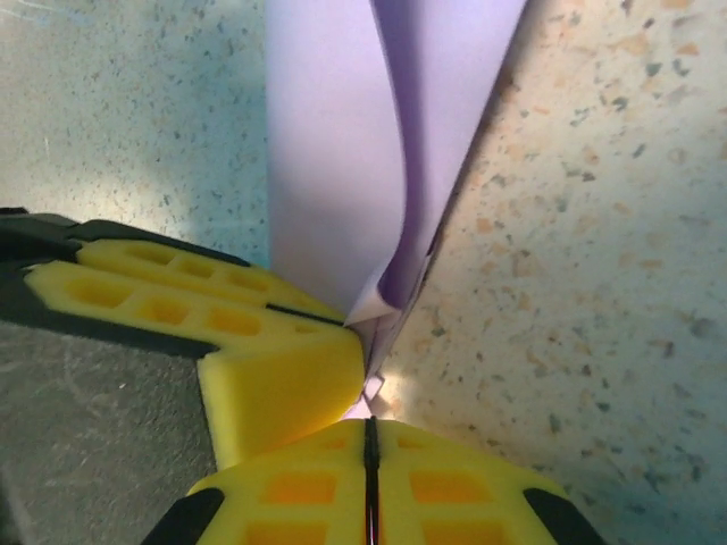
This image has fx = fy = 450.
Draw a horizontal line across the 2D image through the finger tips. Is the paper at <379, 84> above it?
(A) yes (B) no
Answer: A
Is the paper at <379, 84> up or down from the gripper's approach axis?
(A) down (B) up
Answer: B
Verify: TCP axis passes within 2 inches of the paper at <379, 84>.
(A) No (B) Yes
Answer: A
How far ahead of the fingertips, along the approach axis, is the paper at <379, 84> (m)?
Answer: 0.021 meters
